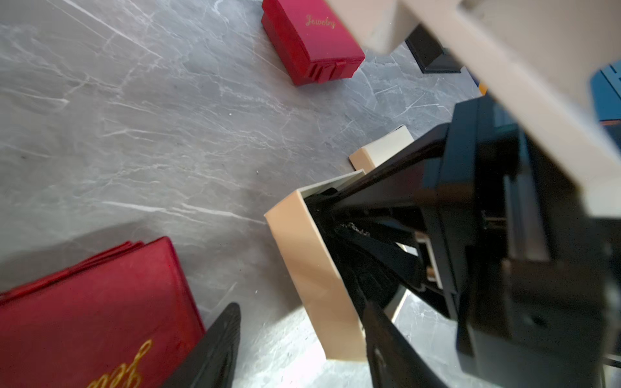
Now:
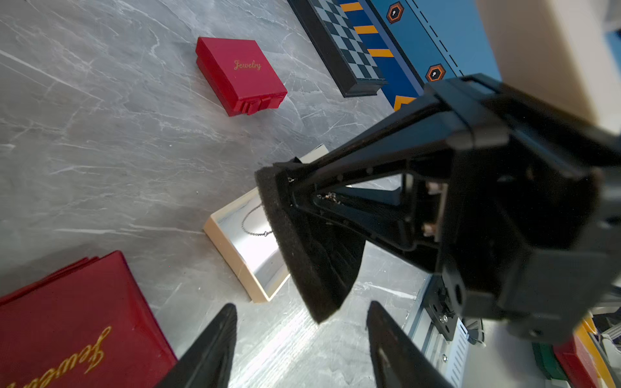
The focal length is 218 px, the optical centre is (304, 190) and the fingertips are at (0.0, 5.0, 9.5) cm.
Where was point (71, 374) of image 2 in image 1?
out of view
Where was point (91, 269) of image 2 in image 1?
[135, 258]
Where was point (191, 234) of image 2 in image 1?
[249, 222]
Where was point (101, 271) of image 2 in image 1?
[146, 261]
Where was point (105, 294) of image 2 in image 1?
[147, 294]
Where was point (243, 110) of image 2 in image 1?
[314, 75]
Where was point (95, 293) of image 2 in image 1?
[135, 291]
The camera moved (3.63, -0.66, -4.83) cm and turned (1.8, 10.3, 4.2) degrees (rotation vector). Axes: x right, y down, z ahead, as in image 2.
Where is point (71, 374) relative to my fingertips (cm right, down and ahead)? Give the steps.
In image 1: out of view, so can't triangulate
Depth: about 11.2 cm
Right of the camera: about -12.0 cm
Down from the camera: about 8.9 cm
Offset = (right, down, depth) - fingertips = (-12.0, 8.9, 11.2) - (0.0, 5.0, 9.5) = (-12.0, 3.9, 1.7) cm
Between the fingers? no
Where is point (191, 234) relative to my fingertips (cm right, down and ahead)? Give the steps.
In image 1: (249, 222)
Lens distortion: small
Without the rotation = (249, 222) rotated by (-1.8, -10.3, -4.2) degrees = (207, 237)
Shift in x = 207 - 191 = 16 px
Pixels from centre = 207 - 304 = -97 px
Depth = (focal length * move right - pixels from centre * move ahead) / shift = (218 * 3.63 - (-97) * (-4.83)) / 16 = (791.34 - 468.51) / 16 = 322.83 / 16 = 20.2 cm
Right of the camera: about -10.5 cm
Down from the camera: about 3.8 cm
Offset = (right, down, depth) - fingertips = (-10.5, 3.8, 20.2) - (0.0, 5.0, 9.5) = (-10.5, -1.2, 10.7) cm
Between the fingers? no
